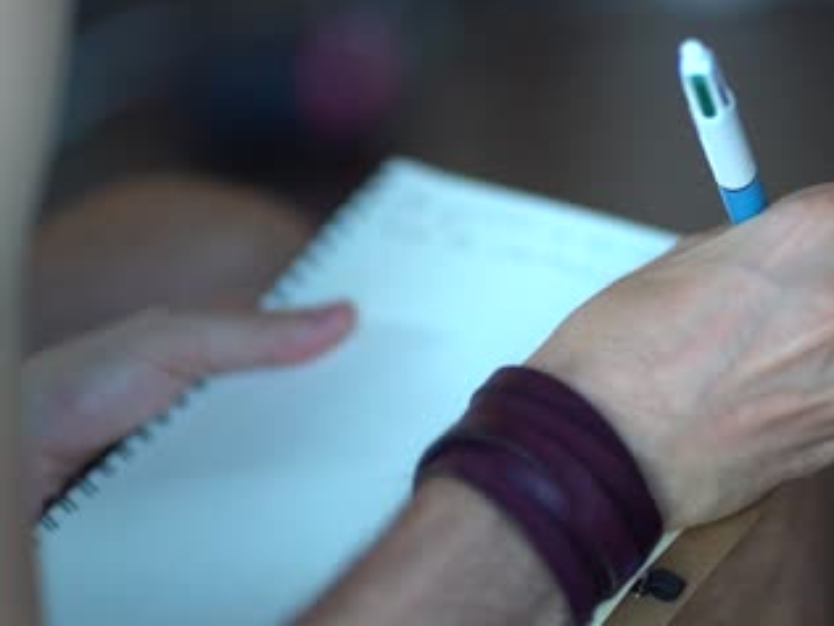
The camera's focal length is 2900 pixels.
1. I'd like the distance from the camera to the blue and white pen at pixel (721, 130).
91.2 centimetres
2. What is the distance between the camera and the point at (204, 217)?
121.1 centimetres
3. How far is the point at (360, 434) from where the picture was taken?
105.8 centimetres
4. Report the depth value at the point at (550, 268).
110.4 centimetres
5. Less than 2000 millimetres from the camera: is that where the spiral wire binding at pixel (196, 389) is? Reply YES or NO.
YES
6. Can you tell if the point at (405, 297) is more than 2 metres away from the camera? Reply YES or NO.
NO
